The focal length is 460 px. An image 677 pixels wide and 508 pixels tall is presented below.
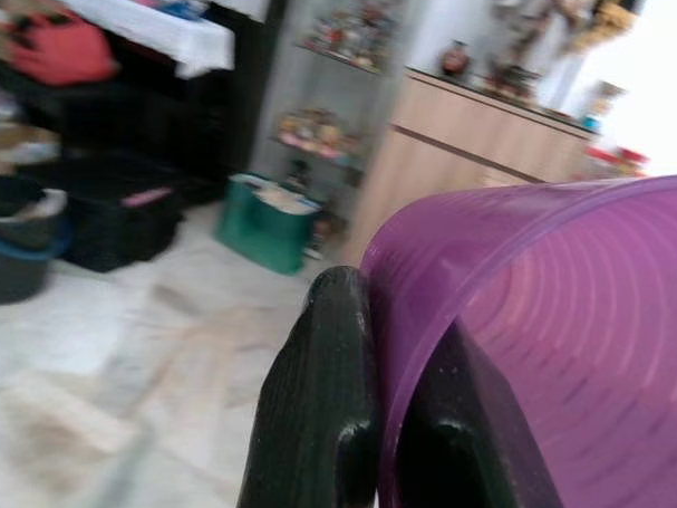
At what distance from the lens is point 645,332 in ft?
0.42

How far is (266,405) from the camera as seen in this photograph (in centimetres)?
6.2

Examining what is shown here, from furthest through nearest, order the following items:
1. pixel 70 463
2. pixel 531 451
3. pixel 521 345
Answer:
pixel 70 463 > pixel 521 345 > pixel 531 451

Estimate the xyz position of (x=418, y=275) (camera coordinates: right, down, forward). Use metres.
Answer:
(0.013, 0.004, 0.076)

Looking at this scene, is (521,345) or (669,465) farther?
(521,345)

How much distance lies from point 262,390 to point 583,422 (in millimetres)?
109

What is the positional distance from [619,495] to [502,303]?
0.06m

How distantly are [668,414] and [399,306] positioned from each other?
0.322ft

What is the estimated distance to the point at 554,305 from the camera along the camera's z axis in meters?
0.14

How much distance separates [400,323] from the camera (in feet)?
0.23

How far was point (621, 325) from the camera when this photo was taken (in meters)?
0.13

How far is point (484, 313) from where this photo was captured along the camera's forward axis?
15.1 cm

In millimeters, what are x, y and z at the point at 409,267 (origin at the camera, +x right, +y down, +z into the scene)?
(13, 2, 84)

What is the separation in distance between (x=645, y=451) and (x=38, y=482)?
111.5 centimetres

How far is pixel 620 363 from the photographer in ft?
0.43

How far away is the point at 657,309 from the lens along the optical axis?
0.12 metres

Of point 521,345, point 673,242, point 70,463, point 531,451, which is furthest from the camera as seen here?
point 70,463

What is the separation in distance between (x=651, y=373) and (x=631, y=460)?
24mm

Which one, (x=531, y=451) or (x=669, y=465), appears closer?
(x=531, y=451)

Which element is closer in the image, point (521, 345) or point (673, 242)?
point (673, 242)

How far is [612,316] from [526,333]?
25 mm

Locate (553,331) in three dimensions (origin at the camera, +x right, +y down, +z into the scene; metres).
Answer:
(0.067, 0.024, 0.142)

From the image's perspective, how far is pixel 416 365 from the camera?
0.199ft
